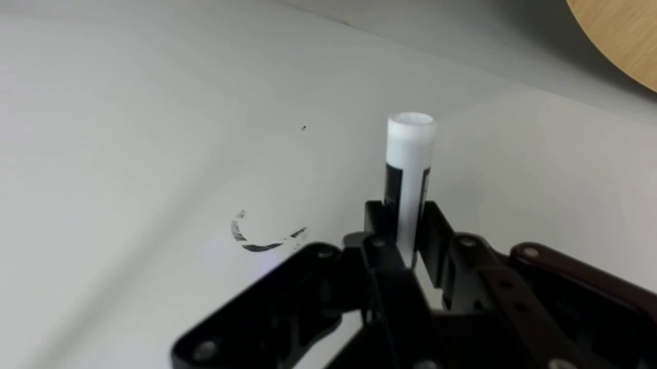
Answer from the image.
Let me check the distance from pixel column 448, row 57 to the black marker at column 408, row 149. It comes to 47.2cm.
In this image, is the black marker at column 408, row 149 over 19cm away from the camera? No.
Estimate how far from the lens pixel column 152, row 64 is. Roughly 35.4cm from the viewpoint.
How far does pixel column 390, row 185 lie from the point of view of this shot? It's 15.3cm away.
Where along the depth axis is pixel column 448, row 57, counting from the camera? Approximately 55.5cm.
